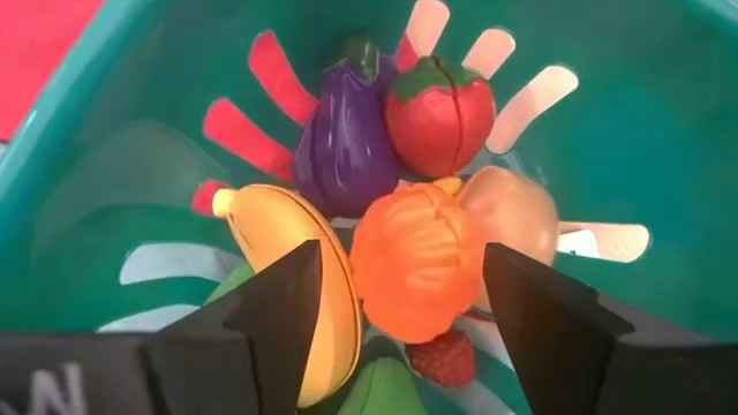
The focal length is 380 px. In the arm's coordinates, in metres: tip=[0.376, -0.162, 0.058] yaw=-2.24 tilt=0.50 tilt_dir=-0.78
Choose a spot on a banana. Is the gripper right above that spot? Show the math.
Banana: at (336, 309)
Where the gripper would land: (399, 267)
Error right in the picture ≈ -0.020 m
Error up in the picture ≈ -0.016 m
Picture right, in the arm's axes = (cos(yaw), sin(yaw)) = (cos(-2.24), sin(-2.24)) = (-0.620, -0.784)
Picture up, in the arm's axes = (-sin(yaw), cos(yaw)) = (0.784, -0.620)
Move = error right * picture right + error up * picture up = -0.020 * (-0.620, -0.784) + (-0.016) * (0.784, -0.620) = (0.000, 0.026) m
Goal = tip + move = (0.376, -0.162) + (0.000, 0.026) = (0.376, -0.136) m
Distance to move = sqrt(0.000^2 + 0.026^2) = 0.026 m
Lined up (within 0.02 m)? 0.026 >= 0.02, so no
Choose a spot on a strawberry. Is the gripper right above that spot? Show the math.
Strawberry: at (438, 114)
Where the gripper would land: (399, 267)
Error right in the picture ≈ 0.017 m
Error up in the picture ≈ 0.056 m
Picture right, in the arm's axes = (cos(yaw), sin(yaw)) = (cos(-2.24), sin(-2.24)) = (-0.620, -0.784)
Picture up, in the arm's axes = (-sin(yaw), cos(yaw)) = (0.784, -0.620)
Move = error right * picture right + error up * picture up = 0.017 * (-0.620, -0.784) + 0.056 * (0.784, -0.620) = (0.033, -0.048) m
Goal = tip + move = (0.376, -0.162) + (0.033, -0.048) = (0.409, -0.210) m
Distance to move = sqrt(0.033^2 + (-0.048)^2) = 0.058 m
Lined up (within 0.02 m)? 0.058 >= 0.02, so no
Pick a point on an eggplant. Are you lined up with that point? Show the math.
Eggplant: at (337, 128)
Where the gripper would land: (399, 267)
Error right in the picture ≈ -0.020 m
Error up in the picture ≈ 0.051 m
Picture right, in the arm's axes = (cos(yaw), sin(yaw)) = (cos(-2.24), sin(-2.24)) = (-0.620, -0.784)
Picture up, in the arm's axes = (-sin(yaw), cos(yaw)) = (0.784, -0.620)
Move = error right * picture right + error up * picture up = -0.020 * (-0.620, -0.784) + 0.051 * (0.784, -0.620) = (0.052, -0.016) m
Goal = tip + move = (0.376, -0.162) + (0.052, -0.016) = (0.428, -0.178) m
Distance to move = sqrt(0.052^2 + (-0.016)^2) = 0.054 m
Lined up (within 0.02 m)? 0.054 >= 0.02, so no
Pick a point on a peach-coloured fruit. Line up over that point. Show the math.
Peach-coloured fruit: at (516, 213)
Where the gripper would land: (399, 267)
Error right in the picture ≈ 0.046 m
Error up in the picture ≈ 0.019 m
Picture right, in the arm's axes = (cos(yaw), sin(yaw)) = (cos(-2.24), sin(-2.24)) = (-0.620, -0.784)
Picture up, in the arm's axes = (-sin(yaw), cos(yaw)) = (0.784, -0.620)
Move = error right * picture right + error up * picture up = 0.046 * (-0.620, -0.784) + 0.019 * (0.784, -0.620) = (-0.014, -0.048) m
Goal = tip + move = (0.376, -0.162) + (-0.014, -0.048) = (0.362, -0.210) m
Distance to move = sqrt((-0.014)^2 + (-0.048)^2) = 0.050 m
Lined up before moving (within 0.02 m)? 0.050 >= 0.02, so no
